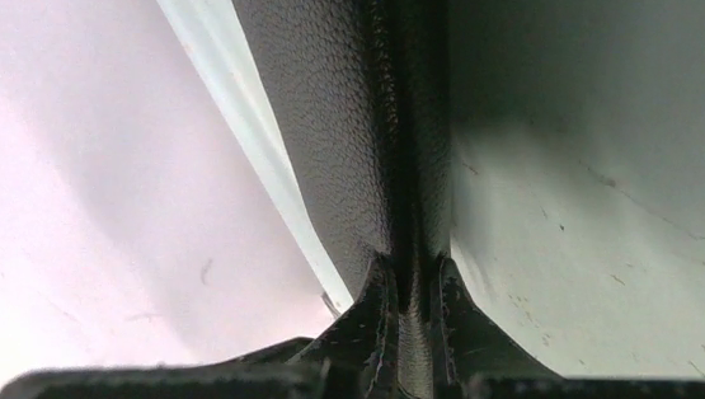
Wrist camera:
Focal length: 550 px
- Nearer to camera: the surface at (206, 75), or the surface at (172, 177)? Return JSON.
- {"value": "surface at (206, 75)"}
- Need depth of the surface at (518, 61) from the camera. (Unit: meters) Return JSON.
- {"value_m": 0.110}
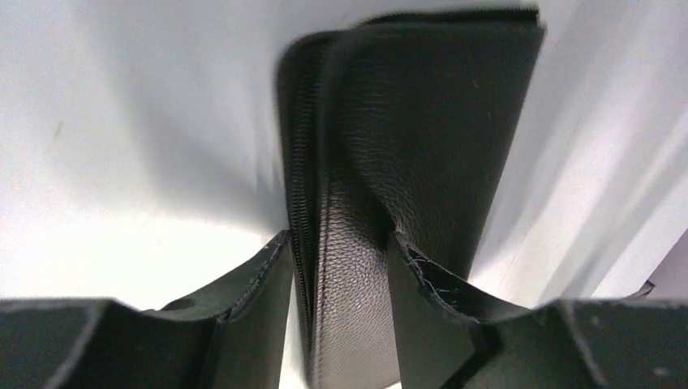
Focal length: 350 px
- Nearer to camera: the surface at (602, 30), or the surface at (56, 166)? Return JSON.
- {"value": "surface at (56, 166)"}
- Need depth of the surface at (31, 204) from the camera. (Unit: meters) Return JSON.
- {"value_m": 0.102}
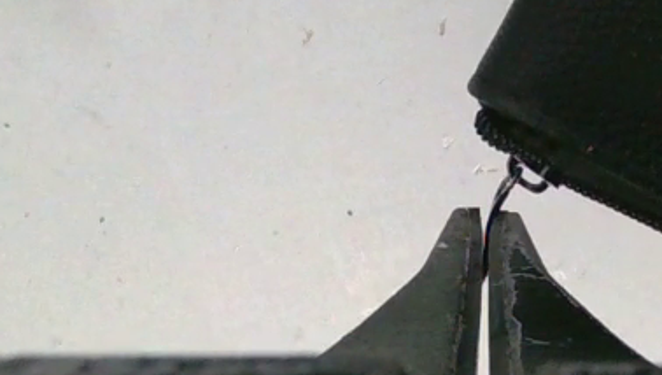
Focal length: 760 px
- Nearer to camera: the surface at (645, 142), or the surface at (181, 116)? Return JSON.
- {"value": "surface at (645, 142)"}
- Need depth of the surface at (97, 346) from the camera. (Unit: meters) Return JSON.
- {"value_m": 0.214}
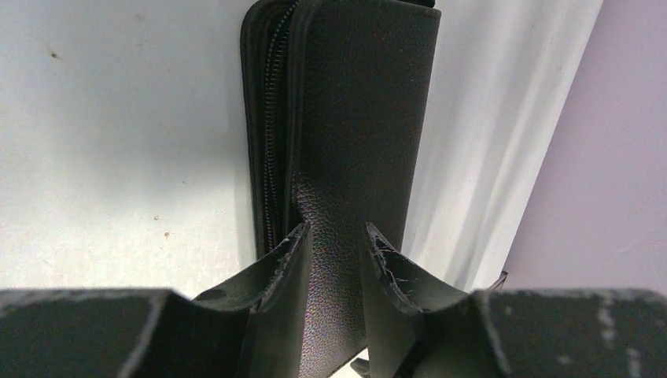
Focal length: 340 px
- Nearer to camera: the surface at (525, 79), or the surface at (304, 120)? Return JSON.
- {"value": "surface at (304, 120)"}
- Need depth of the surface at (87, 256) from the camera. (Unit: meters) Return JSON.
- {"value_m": 0.110}
